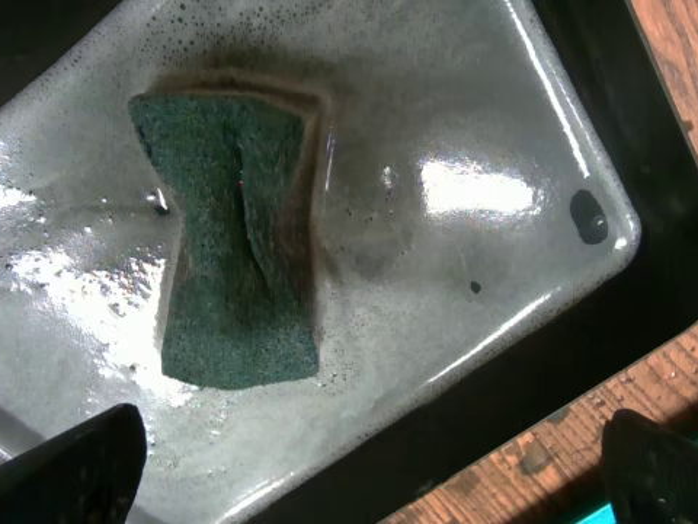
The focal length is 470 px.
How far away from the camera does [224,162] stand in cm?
13.0

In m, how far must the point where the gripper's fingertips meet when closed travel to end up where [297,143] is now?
0.079

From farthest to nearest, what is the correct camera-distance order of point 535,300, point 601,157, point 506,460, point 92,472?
point 506,460
point 535,300
point 601,157
point 92,472

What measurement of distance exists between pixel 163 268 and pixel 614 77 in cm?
15.7

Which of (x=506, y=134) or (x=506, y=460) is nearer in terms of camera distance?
(x=506, y=134)

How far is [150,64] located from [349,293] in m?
0.098

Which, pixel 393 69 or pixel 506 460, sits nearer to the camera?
pixel 393 69

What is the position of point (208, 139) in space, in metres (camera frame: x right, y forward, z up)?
(-0.037, 0.127, 0.033)

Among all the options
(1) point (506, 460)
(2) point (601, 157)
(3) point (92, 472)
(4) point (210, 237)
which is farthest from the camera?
(1) point (506, 460)

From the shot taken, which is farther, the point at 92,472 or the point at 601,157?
the point at 601,157

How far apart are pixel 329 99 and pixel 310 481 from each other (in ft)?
0.512

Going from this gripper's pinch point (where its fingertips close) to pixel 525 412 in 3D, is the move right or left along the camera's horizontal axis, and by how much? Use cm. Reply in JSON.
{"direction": "right", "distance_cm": 5.8}

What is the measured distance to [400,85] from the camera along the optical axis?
0.490 ft

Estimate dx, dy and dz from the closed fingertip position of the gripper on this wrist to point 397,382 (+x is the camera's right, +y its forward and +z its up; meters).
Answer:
(0.016, 0.096, -0.015)

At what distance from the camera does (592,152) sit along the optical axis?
0.524ft

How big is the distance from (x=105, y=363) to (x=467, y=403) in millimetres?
138

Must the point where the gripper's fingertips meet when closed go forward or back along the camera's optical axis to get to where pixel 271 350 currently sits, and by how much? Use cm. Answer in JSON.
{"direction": "forward", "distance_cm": 5.9}

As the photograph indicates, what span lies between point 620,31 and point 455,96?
0.049m

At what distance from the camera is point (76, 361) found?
0.180 m

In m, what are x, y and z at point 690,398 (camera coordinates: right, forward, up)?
(0.160, 0.211, -0.064)

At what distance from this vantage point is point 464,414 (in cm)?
17.8

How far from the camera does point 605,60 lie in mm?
132

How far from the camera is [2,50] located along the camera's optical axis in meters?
0.123

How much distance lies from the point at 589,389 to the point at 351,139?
11.5 cm

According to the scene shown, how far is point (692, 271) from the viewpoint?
0.490 feet

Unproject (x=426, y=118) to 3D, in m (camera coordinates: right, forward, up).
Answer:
(0.026, 0.154, 0.047)

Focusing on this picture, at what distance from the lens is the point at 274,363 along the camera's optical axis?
156 millimetres
